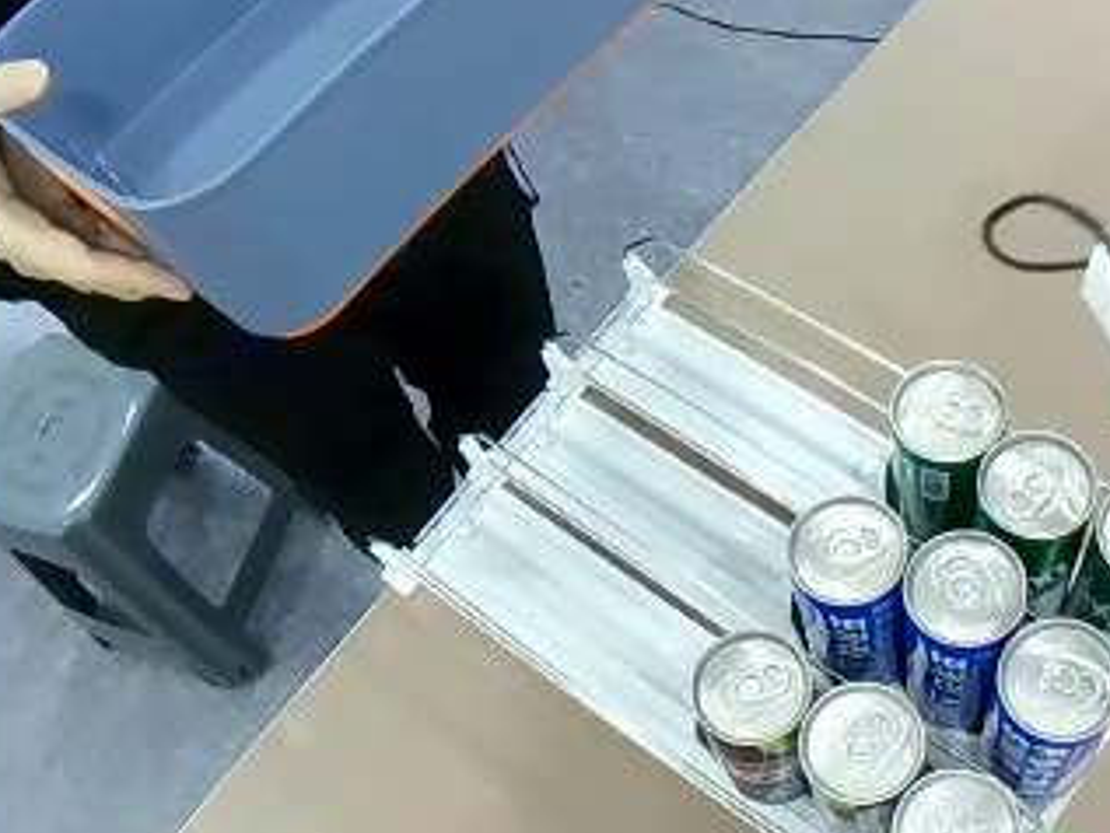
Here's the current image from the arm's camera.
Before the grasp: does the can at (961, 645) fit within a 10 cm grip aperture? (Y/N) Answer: Y
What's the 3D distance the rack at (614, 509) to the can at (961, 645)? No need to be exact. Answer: approx. 26 cm
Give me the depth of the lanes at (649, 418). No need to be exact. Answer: approx. 73 cm
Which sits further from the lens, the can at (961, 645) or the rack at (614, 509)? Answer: the rack
